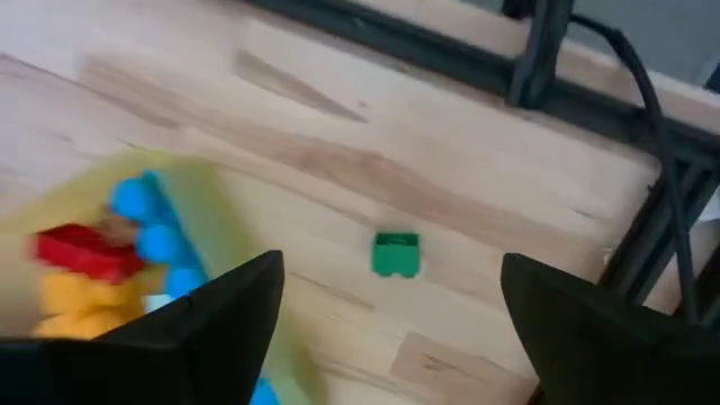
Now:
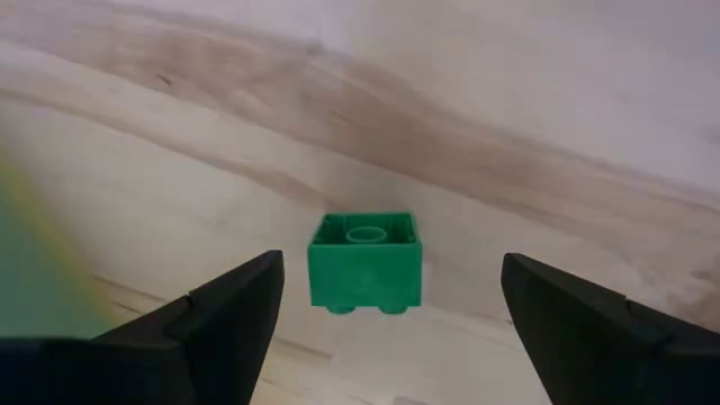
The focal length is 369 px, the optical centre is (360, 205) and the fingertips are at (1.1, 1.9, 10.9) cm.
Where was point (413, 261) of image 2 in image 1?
[415, 253]
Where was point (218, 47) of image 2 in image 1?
[332, 153]
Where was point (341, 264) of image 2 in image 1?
[384, 253]
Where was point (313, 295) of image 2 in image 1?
[372, 266]
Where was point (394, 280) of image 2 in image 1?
[407, 262]
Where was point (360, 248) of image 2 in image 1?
[393, 247]
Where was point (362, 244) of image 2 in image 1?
[394, 245]
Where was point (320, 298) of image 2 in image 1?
[376, 268]
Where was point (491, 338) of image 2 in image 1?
[461, 300]
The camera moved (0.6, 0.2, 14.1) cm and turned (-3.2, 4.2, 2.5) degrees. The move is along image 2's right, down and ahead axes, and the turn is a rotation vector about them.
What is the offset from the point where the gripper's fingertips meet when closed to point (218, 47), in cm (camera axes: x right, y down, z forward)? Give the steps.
Match in image 1: (332, 153)
Lens distortion: small
With the camera's turn undone = (332, 153) rotated by (3.2, -4.2, -2.5) degrees = (301, 133)
Shift in y = 133 - 47 = 86 px
Pixels from centre = 133 - 205 = -72 px
Depth = (focal length * move down - pixels from centre * move ahead) / shift = (369 * 0.2 - (-72) * 14.1) / 86 = (73.8 - (-1015.2)) / 86 = 1089 / 86 = 12.7 cm
Right of the camera = (x - centre x) * depth / focal length = (218 - 360) * 12.7 / 369 = -4.9 cm
Down from the camera = (y - centre y) * depth / focal length = (47 - 205) * 12.7 / 369 = -5.4 cm
From the fingertips = (right, down, depth) - fingertips = (-4.9, -5.4, 12.7) - (1.1, 1.9, 10.9) = (-6.0, -7.3, 1.8) cm
Between the fingers? no
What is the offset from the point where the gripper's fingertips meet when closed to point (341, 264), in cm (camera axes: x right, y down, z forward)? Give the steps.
Match in image 1: (384, 253)
Lens distortion: small
With the camera's turn undone = (384, 253) rotated by (3.2, -4.2, -2.5) degrees = (358, 232)
Shift in y = 232 - 264 = -32 px
Pixels from centre = 232 - 205 = 27 px
Depth = (focal length * move down - pixels from centre * move ahead) / shift = (369 * 0.2 - 27 * 14.1) / (-32) = (73.8 - 380.7) / (-32) = -306.9 / (-32) = 9.6 cm
Right of the camera = (x - centre x) * depth / focal length = (341 - 360) * 9.6 / 369 = -0.5 cm
Down from the camera = (y - centre y) * depth / focal length = (264 - 205) * 9.6 / 369 = 1.5 cm
From the fingertips = (right, down, depth) - fingertips = (-0.5, 1.5, 9.6) - (1.1, 1.9, 10.9) = (-1.6, -0.4, -1.3) cm
Between the fingers? yes
